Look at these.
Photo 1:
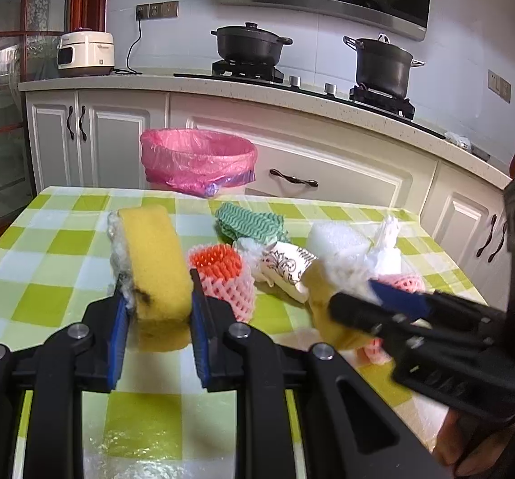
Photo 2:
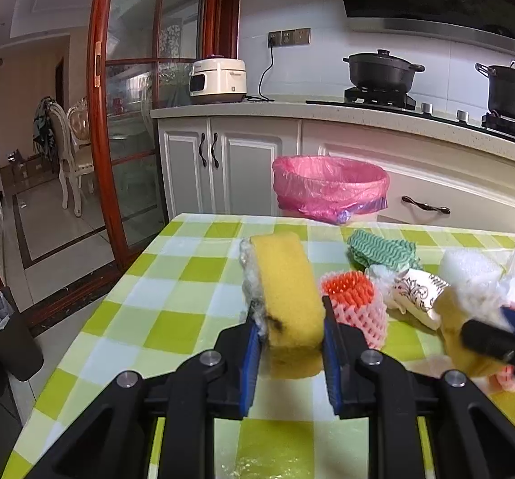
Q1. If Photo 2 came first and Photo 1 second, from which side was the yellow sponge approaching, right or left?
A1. right

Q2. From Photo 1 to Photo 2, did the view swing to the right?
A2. no

